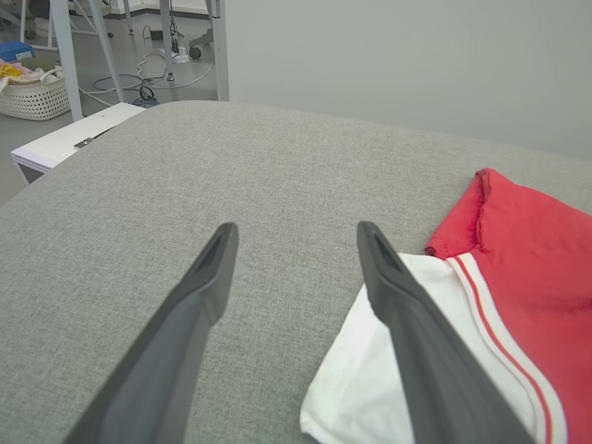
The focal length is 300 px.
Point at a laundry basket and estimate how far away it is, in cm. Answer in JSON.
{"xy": [34, 100], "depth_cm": 104.7}
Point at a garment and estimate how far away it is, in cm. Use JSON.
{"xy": [571, 285], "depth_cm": 20.2}
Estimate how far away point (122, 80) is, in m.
1.483
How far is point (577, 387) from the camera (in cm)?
16.1
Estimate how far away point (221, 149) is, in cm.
33.1
